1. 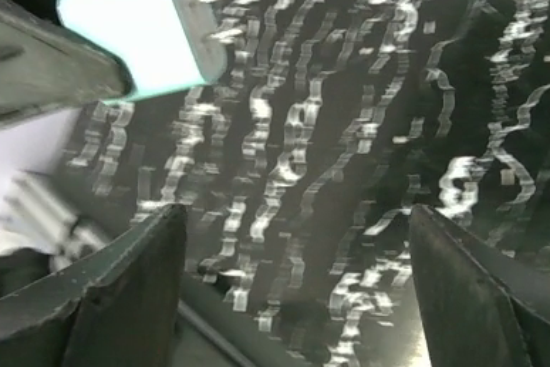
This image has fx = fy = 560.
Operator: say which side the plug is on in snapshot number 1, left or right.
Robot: left
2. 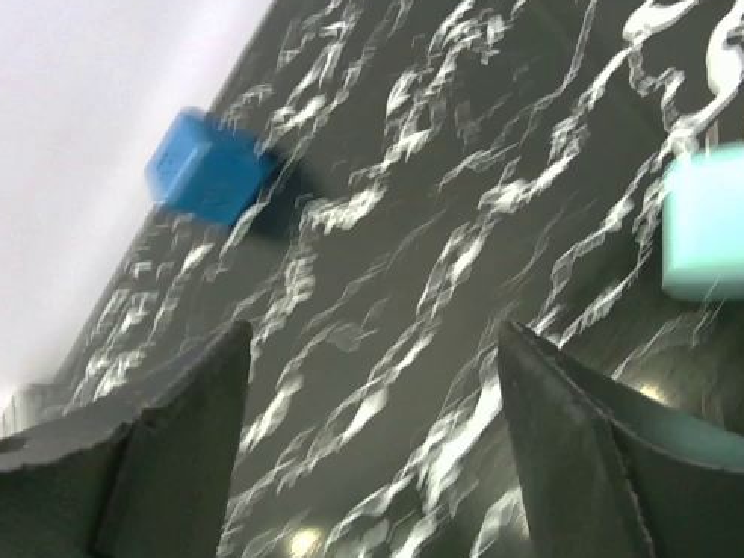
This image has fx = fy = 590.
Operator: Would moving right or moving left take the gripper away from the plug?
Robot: left
